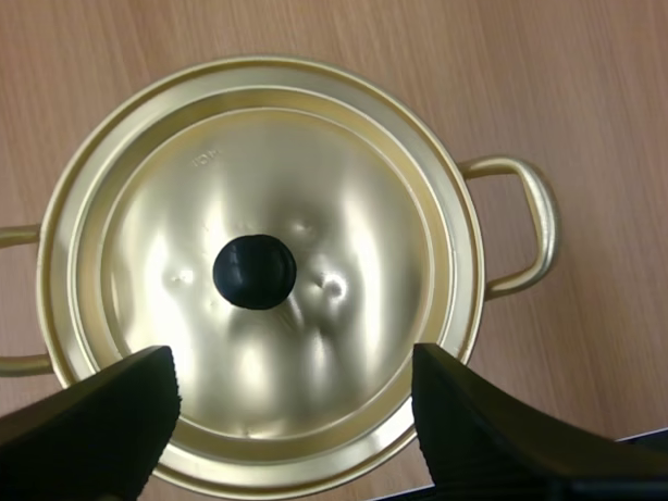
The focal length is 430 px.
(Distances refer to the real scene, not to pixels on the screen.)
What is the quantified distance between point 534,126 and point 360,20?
11.9 cm

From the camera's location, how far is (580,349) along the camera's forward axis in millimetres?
234

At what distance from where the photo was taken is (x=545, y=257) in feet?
0.480

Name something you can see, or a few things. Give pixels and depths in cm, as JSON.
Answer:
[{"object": "black knob", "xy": [254, 271], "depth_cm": 14.9}]

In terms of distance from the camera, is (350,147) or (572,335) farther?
(572,335)

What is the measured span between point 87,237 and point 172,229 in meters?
0.031

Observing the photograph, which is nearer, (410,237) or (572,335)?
(410,237)

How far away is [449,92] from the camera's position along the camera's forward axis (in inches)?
9.60

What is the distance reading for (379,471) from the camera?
0.227 meters

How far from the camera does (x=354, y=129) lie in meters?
0.170

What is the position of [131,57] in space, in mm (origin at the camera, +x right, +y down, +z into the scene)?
(-115, -110, 240)

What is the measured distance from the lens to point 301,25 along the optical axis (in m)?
0.244

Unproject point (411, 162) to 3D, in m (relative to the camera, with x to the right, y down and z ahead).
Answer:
(0.030, -0.034, 0.165)

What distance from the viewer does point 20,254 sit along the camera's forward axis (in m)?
0.230

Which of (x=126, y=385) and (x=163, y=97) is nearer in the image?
(x=126, y=385)

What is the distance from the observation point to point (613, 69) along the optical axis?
248 mm

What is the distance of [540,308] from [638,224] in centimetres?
7.7

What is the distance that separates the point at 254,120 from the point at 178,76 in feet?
0.107
